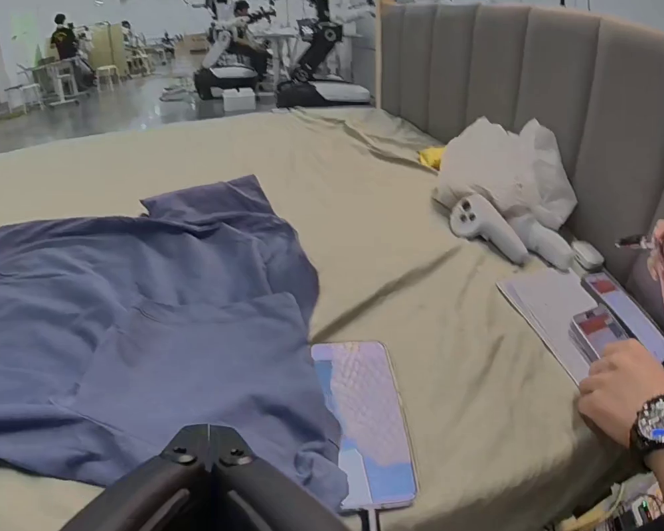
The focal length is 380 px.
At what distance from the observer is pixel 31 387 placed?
0.227m

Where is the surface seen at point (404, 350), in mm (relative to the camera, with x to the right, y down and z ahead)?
(66, 74, 333)

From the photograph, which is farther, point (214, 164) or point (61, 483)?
point (214, 164)

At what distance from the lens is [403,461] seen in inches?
9.78

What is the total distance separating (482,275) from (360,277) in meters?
0.151

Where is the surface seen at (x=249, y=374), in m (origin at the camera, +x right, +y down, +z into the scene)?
(-0.062, 0.087, 0.287)

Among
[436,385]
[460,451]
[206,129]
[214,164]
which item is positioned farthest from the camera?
[206,129]

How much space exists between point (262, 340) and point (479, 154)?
0.442 metres

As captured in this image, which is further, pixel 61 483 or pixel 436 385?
pixel 436 385

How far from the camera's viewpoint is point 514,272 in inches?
17.46

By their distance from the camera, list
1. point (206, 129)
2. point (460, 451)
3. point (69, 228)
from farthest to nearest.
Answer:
point (206, 129)
point (69, 228)
point (460, 451)

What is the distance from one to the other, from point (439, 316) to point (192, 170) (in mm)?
473

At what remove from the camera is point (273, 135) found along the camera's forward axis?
77.9 centimetres

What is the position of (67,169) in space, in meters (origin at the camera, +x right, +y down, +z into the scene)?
(-0.519, -0.201, 0.607)

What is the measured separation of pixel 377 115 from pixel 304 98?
1.815 meters

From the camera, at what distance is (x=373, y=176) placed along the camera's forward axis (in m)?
0.628

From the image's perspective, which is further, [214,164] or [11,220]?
[214,164]

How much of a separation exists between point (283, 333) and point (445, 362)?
0.148m

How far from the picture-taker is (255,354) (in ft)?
1.006

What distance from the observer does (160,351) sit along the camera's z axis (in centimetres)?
29.3

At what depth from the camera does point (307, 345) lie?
321mm

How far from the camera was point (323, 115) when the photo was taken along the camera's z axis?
3.041 feet

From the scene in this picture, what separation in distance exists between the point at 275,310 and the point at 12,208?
522 millimetres
